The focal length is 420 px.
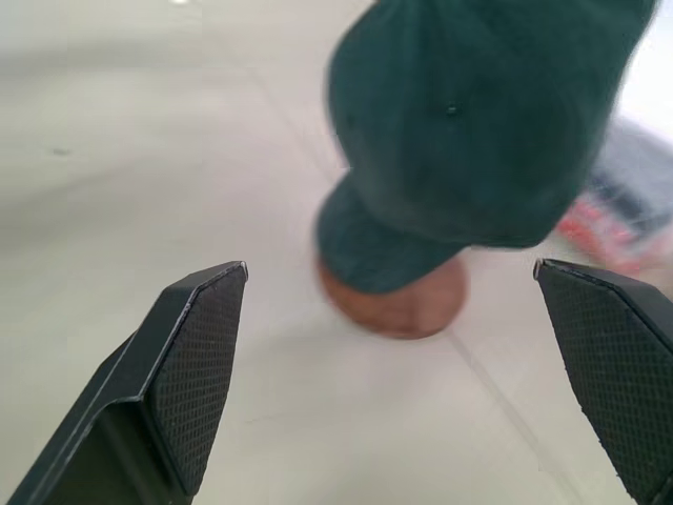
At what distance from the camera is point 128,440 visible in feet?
0.19

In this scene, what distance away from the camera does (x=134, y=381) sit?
0.191 feet

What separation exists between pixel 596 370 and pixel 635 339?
1.4 cm

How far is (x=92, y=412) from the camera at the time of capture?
0.05 m

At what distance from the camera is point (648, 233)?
0.43 m

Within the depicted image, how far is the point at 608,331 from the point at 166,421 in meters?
0.08

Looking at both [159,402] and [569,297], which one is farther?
[569,297]

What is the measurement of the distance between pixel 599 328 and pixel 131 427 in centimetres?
8.2

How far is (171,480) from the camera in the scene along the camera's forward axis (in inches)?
2.56

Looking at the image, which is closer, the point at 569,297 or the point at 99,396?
the point at 99,396

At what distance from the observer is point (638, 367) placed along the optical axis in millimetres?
68

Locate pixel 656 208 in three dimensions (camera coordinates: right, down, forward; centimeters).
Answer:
(34.5, -4.6, 43.4)

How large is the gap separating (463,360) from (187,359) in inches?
12.36

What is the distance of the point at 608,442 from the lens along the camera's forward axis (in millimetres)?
76

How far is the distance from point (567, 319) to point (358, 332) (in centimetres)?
26.7

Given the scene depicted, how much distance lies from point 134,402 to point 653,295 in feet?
0.28

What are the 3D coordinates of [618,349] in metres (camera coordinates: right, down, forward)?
(0.051, 0.017, 0.073)

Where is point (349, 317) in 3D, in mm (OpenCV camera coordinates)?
(16, 55, 350)

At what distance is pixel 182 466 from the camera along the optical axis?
0.217ft

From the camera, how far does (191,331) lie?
0.07 meters
